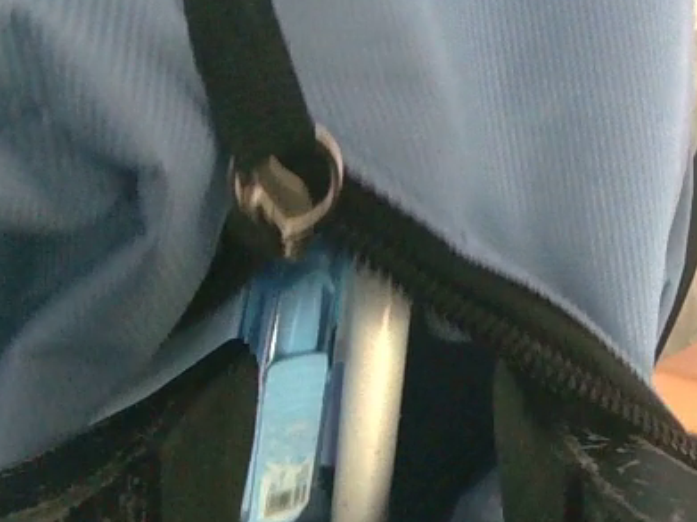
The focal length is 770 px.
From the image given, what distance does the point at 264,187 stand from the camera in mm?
106

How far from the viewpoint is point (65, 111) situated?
10.7 cm

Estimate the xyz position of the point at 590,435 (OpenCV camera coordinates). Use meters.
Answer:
(0.030, 0.022, 0.094)

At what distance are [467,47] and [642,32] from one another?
0.095ft

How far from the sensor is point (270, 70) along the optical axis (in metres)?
0.104

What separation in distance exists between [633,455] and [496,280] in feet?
0.094

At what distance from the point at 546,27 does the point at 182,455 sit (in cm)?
8.7

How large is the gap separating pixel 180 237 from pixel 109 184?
0.51 inches

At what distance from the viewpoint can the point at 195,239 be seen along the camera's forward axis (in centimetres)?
11.4

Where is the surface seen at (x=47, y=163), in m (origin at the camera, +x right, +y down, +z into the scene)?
(-0.043, -0.014, 0.112)

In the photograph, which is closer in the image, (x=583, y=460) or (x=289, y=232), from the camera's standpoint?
(x=583, y=460)

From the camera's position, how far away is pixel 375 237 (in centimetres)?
10.6

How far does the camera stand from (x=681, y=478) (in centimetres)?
8.0

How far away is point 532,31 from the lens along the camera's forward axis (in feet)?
0.414

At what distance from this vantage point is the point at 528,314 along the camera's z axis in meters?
0.102

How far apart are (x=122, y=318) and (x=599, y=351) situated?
0.226ft

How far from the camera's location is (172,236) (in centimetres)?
11.2

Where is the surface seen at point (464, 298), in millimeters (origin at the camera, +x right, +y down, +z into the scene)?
(16, 5, 103)

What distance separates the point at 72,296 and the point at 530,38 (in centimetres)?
8.3

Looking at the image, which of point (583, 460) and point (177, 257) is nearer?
point (583, 460)
